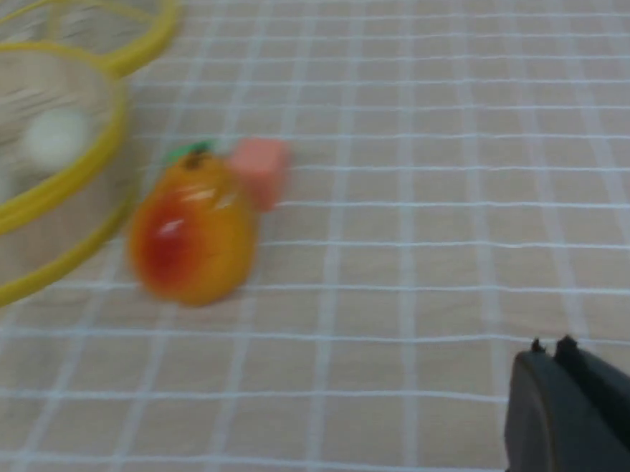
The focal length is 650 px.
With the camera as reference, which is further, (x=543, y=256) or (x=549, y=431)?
(x=543, y=256)

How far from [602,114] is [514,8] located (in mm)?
192

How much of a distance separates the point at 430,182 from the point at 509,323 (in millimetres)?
135

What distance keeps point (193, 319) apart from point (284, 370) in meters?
0.07

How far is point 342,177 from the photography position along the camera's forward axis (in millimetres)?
488

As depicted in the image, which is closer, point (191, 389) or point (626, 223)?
point (191, 389)

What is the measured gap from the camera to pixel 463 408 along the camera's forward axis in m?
0.34

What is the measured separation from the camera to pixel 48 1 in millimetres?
691

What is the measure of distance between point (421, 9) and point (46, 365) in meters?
0.51

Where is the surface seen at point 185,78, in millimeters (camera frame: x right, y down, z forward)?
(-120, -146, 602)

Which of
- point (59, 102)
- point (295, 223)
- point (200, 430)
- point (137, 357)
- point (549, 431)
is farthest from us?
point (59, 102)

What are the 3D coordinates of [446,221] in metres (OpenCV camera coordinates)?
(0.090, -0.010, 0.449)

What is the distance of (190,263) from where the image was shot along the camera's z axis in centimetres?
36.4

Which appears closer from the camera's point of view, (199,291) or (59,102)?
(199,291)

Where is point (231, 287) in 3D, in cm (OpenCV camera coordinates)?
(-5.1, 3.1, 39.0)

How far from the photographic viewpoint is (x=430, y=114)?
1.777 feet

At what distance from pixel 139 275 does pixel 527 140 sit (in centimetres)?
31.3

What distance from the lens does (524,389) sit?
10.0cm

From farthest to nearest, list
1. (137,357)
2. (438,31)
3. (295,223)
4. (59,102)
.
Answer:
(438,31) → (59,102) → (295,223) → (137,357)

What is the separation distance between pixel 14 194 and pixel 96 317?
100mm

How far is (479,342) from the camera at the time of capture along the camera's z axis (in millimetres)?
374

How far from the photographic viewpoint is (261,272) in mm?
422

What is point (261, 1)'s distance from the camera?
2.326 feet
